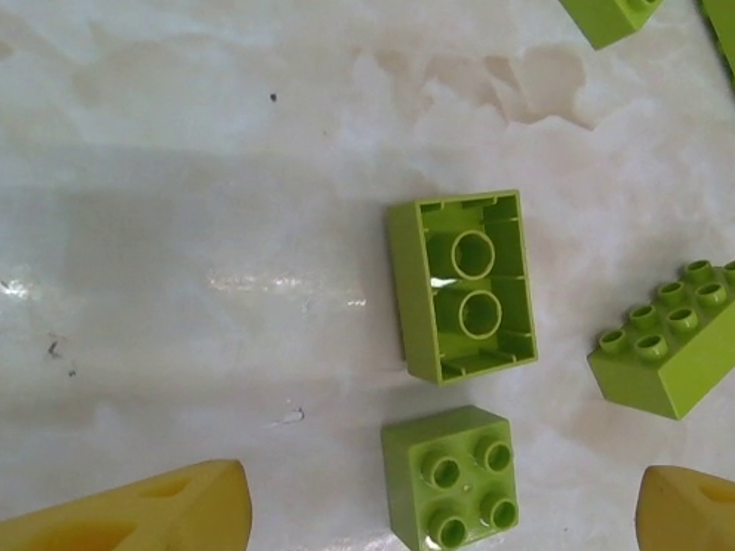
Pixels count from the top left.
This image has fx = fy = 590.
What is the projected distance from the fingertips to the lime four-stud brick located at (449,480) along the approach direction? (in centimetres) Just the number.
4.4
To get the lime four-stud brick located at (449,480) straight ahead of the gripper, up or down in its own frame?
down
